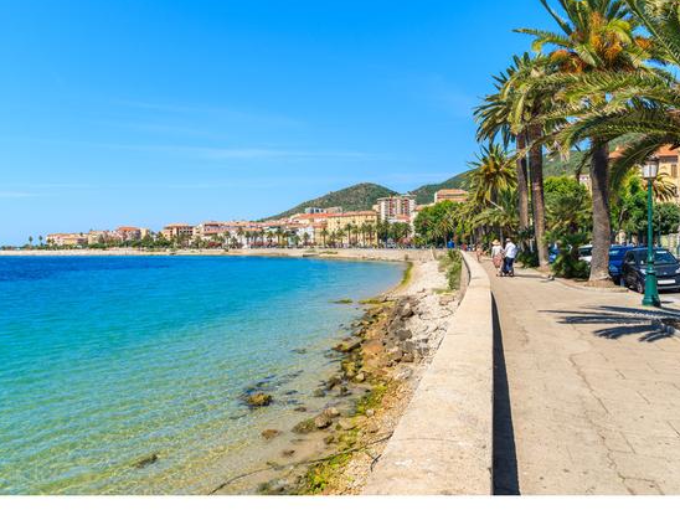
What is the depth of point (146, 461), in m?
7.973
